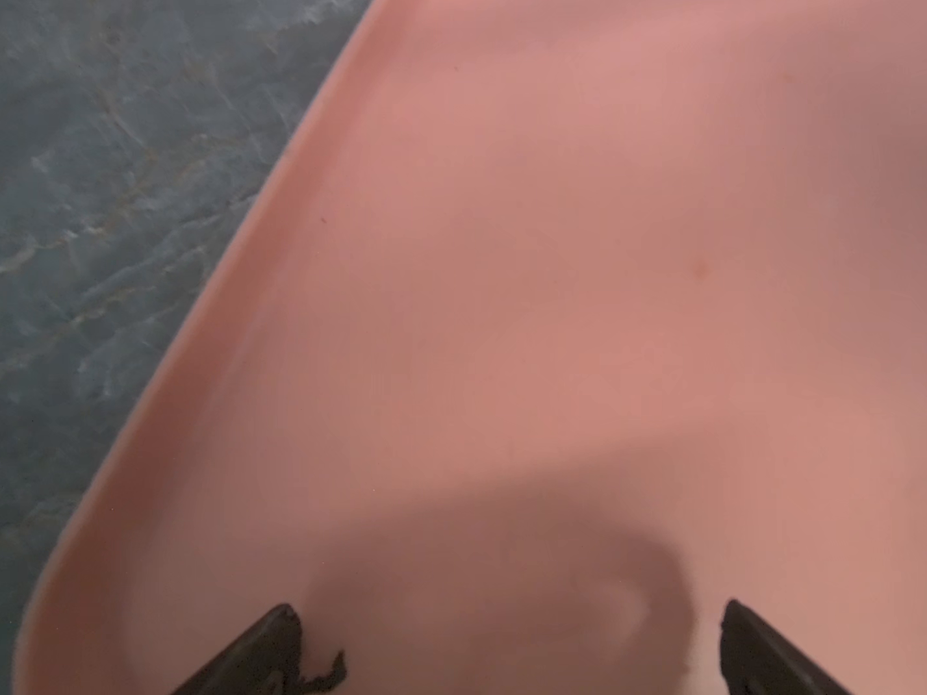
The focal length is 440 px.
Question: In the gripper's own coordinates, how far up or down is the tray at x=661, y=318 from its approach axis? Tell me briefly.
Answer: It's 0.048 m up in the gripper's frame.

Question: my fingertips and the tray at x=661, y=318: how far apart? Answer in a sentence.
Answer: The distance from the fingertips to the tray at x=661, y=318 is 0.080 m.

